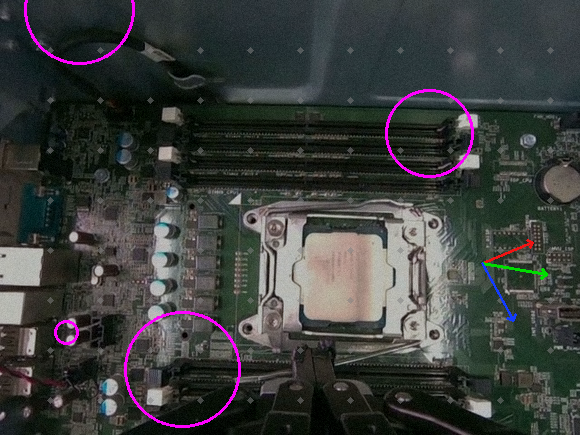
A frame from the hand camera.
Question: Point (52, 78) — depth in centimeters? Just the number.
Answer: 16

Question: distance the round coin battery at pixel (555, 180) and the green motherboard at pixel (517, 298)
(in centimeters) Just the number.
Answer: 6

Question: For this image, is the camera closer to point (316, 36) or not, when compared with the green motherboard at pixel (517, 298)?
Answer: Yes

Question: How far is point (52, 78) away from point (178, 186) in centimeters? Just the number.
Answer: 7

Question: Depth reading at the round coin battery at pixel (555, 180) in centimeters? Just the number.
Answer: 18

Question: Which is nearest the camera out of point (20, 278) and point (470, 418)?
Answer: point (470, 418)

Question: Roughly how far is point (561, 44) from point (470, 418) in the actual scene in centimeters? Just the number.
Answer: 14

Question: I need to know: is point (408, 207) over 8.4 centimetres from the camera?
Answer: Yes

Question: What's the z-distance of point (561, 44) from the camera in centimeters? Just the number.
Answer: 14

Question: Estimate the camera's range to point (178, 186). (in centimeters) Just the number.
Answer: 19

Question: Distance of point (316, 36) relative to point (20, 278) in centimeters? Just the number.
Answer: 17

